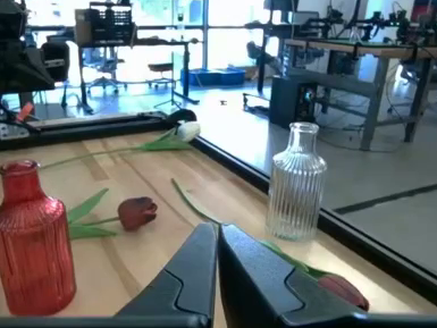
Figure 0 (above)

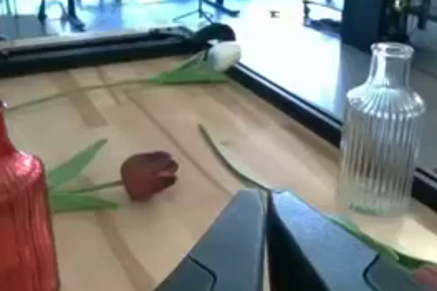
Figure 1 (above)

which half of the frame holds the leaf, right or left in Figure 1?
left
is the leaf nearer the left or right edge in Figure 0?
left
